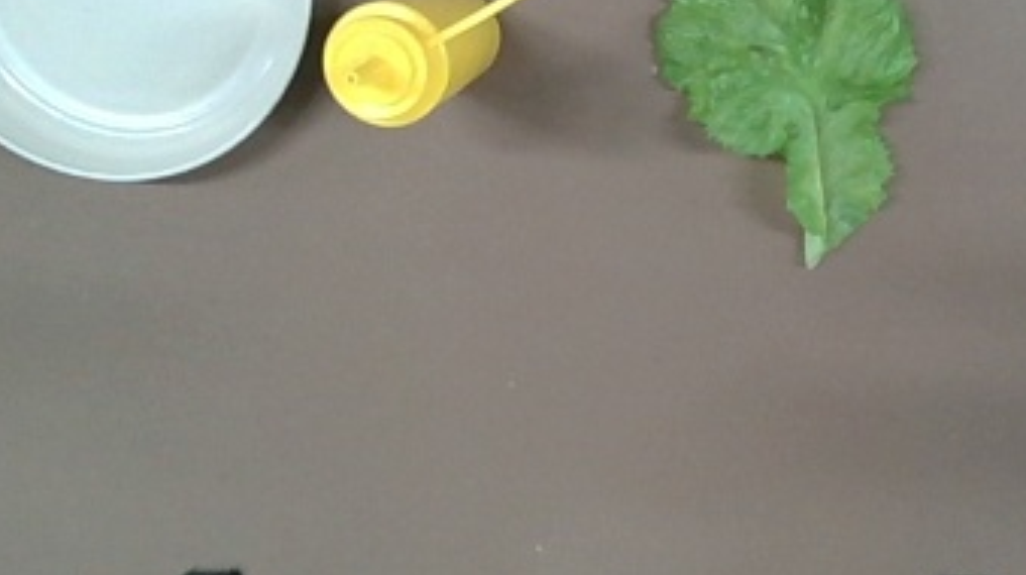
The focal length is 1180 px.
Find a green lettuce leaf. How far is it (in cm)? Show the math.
Location: (782, 40)
Edges: (717, 144), (897, 1)
Apparent span = sqrt((897 - 717)^2 + (144 - 1)^2) = 230 px
Real span ≈ 11.1 cm
Depth = focal length * real span / apparent span = 1180 * 11.1 / 230 = 56.9 cm
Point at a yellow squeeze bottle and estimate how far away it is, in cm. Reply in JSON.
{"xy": [401, 52], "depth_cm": 42.8}
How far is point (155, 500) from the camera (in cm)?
63.1
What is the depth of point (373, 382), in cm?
61.7
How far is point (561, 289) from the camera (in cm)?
60.7
